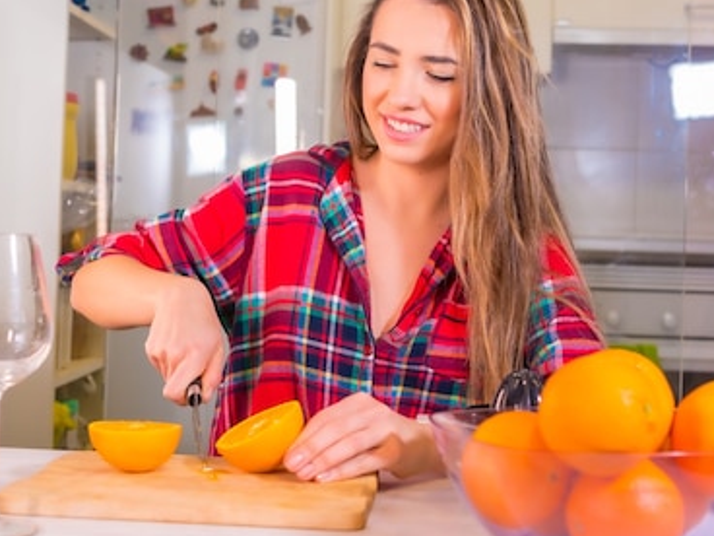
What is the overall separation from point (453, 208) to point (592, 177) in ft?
4.30

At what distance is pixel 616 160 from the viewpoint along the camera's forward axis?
2.64 metres

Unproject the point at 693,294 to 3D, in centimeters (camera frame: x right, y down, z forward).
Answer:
(69, 5, 260)

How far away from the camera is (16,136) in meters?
2.47

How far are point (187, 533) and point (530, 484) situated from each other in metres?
0.27

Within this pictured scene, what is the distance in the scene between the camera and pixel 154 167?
2.63 metres

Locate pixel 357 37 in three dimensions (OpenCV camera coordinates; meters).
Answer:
(0.00, -0.30, 1.63)

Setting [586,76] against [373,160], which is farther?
[586,76]

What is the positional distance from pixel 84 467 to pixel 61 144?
1.51 metres

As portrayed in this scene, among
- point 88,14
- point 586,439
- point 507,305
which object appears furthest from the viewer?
point 88,14

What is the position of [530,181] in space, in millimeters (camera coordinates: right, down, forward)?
(209, -104, 1517)

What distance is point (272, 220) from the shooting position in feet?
5.12

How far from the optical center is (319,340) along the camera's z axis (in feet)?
4.93

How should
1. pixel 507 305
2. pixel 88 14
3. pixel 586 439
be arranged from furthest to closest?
pixel 88 14 → pixel 507 305 → pixel 586 439

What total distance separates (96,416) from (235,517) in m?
1.82

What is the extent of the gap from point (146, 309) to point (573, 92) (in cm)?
197

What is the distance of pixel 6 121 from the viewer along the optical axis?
247cm

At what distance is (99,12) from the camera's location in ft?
8.59

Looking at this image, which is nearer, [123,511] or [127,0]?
[123,511]

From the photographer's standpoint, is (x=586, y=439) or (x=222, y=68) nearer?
(x=586, y=439)

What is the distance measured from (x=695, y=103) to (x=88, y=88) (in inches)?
48.9

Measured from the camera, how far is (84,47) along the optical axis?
2607 millimetres

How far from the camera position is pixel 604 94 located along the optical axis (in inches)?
101
